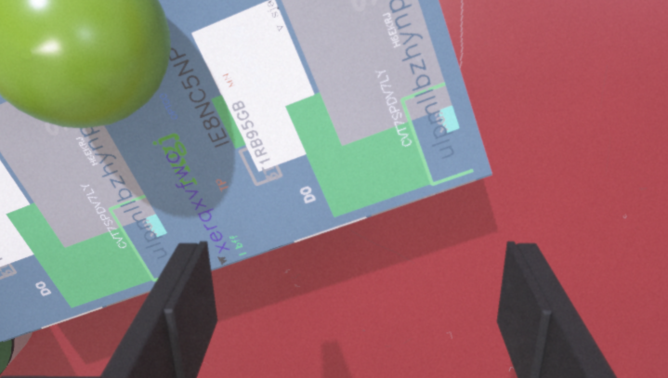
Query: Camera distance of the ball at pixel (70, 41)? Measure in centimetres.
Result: Approximately 11.2 centimetres.
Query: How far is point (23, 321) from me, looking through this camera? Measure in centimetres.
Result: Approximately 19.2 centimetres.
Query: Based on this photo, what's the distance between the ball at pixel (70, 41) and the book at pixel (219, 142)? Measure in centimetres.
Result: Approximately 5.7 centimetres.
